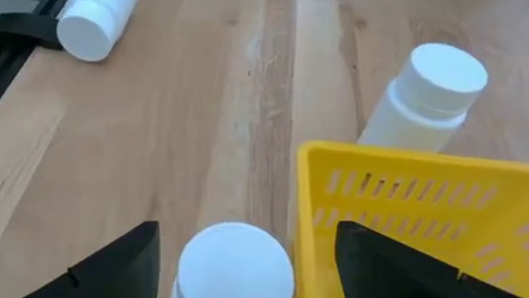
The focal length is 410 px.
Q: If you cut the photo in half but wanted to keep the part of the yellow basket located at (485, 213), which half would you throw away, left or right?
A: Left
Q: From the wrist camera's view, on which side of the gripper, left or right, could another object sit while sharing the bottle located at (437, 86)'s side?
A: Right
